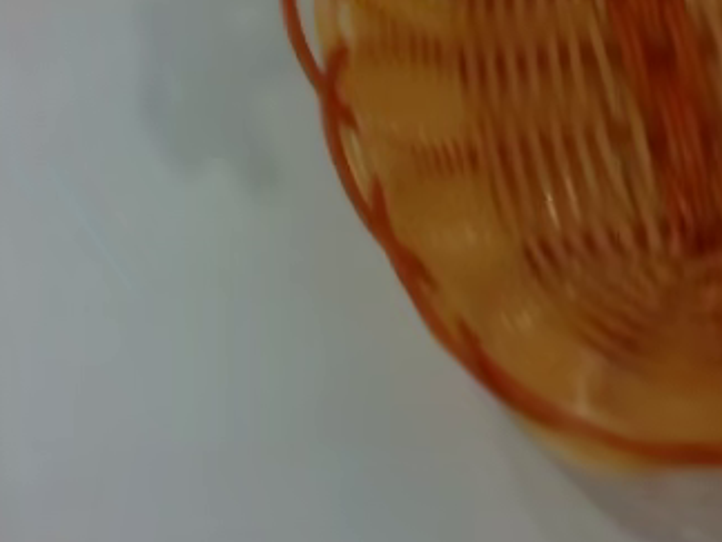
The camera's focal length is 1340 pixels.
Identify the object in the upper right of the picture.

It is a woven basket with a reddish rim.

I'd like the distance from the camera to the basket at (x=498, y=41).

10.8 inches

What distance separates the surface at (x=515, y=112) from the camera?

10.5 inches

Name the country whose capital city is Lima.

Peru

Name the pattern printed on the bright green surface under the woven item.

The surface is pale grey-white, not bright green.

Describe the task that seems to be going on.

The camera is held over an apparently empty woven container on a pale surface, but no clear task can be made out.

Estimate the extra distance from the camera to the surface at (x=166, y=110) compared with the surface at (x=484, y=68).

1.9 inches

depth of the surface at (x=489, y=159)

10.3 inches

